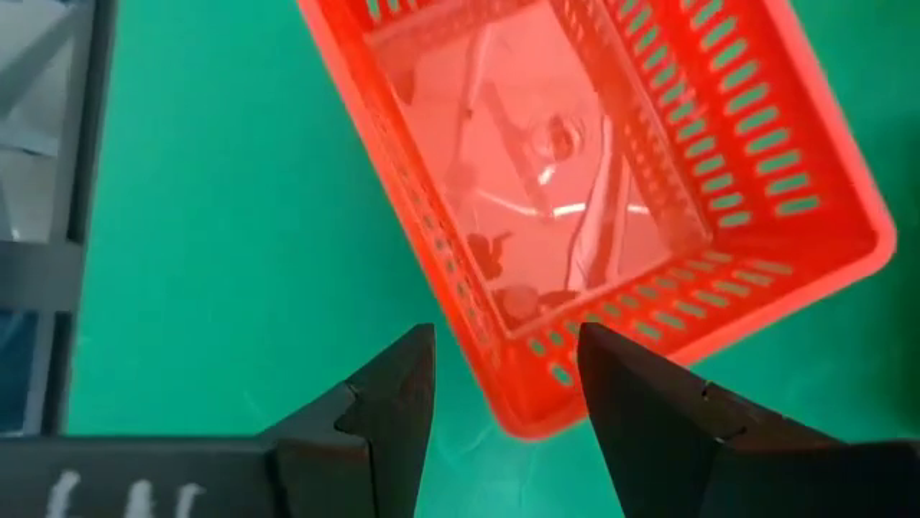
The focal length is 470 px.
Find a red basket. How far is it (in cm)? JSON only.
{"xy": [627, 180], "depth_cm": 16.9}
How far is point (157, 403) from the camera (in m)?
0.17
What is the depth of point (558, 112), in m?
0.17
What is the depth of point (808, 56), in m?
0.12
